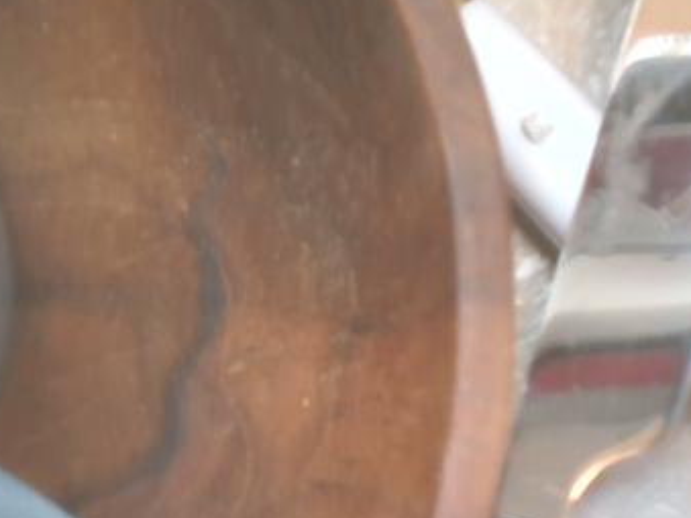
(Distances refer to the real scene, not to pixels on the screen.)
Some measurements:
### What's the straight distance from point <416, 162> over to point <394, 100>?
0.3 in

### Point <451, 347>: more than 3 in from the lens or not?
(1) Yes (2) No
1

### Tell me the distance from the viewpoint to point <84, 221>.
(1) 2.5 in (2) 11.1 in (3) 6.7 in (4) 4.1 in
3

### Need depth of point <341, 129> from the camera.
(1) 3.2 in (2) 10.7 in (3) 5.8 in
3

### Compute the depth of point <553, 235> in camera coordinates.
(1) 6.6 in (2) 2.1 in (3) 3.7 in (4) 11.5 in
1

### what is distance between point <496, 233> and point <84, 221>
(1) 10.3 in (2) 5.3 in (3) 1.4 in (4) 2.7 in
4

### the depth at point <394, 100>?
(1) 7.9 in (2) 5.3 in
2

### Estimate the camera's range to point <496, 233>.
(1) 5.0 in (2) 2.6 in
1

